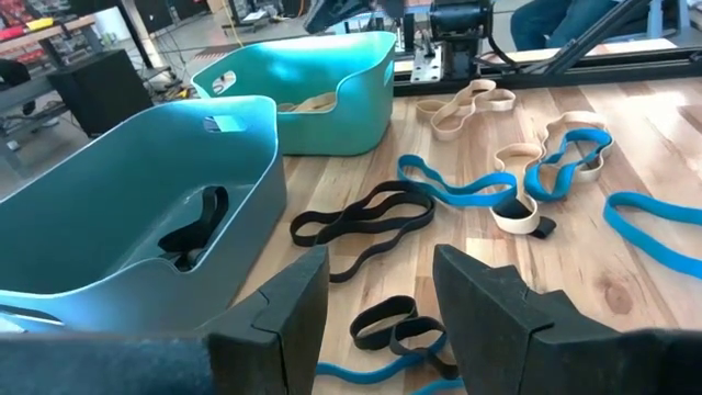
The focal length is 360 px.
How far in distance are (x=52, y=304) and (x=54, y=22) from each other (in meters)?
3.922

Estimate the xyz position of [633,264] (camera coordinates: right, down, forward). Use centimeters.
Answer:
(22.8, 5.2, 28.6)

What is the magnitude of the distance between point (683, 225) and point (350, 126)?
1.142ft

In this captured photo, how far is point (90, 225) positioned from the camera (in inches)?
14.07

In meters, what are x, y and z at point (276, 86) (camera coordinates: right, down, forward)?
(-0.136, -0.204, 0.633)

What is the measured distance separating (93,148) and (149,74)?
4286 mm

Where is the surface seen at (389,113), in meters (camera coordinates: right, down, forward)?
(0.055, -0.130, 0.531)

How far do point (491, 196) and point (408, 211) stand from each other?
0.282ft

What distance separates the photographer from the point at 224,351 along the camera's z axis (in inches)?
1.46

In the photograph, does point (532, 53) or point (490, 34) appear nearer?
point (490, 34)

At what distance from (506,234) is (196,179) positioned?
1.245 feet

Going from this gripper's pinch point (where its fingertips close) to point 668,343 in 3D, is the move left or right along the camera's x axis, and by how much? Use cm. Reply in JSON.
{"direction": "right", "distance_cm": 2.3}

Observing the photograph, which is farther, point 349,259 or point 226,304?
point 349,259

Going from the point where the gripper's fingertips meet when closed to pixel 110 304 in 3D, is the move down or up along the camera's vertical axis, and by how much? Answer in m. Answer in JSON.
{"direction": "down", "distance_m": 0.044}

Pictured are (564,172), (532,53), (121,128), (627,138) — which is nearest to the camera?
(564,172)

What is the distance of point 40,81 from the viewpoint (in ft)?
9.616

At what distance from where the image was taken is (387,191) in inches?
15.49

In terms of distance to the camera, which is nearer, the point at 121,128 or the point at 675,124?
the point at 121,128

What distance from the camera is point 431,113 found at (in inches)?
20.81

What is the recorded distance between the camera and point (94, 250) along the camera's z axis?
0.360 m

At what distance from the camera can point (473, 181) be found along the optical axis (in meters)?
0.375

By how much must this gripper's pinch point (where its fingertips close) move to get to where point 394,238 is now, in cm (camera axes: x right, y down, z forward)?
(2.9, 1.7, 23.2)

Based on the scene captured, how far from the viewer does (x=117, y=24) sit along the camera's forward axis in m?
4.127

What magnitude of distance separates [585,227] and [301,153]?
0.351 metres

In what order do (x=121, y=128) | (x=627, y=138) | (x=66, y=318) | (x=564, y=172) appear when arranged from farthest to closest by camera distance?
(x=627, y=138)
(x=121, y=128)
(x=564, y=172)
(x=66, y=318)

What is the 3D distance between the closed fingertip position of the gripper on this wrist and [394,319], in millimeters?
188

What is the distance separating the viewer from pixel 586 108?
49.4 cm
